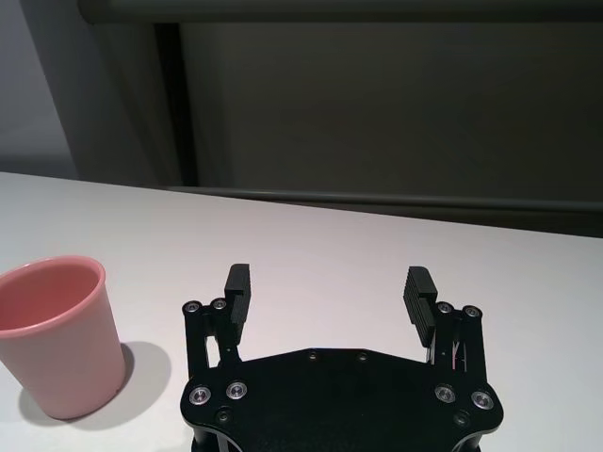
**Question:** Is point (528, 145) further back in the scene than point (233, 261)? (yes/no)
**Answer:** yes

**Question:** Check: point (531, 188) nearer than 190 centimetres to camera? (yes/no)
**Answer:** yes

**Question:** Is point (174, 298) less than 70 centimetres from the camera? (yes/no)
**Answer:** yes

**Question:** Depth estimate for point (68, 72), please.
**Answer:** 58.8 centimetres

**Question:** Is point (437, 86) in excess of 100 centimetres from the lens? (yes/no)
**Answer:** no

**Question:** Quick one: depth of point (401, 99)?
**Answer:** 84.2 centimetres

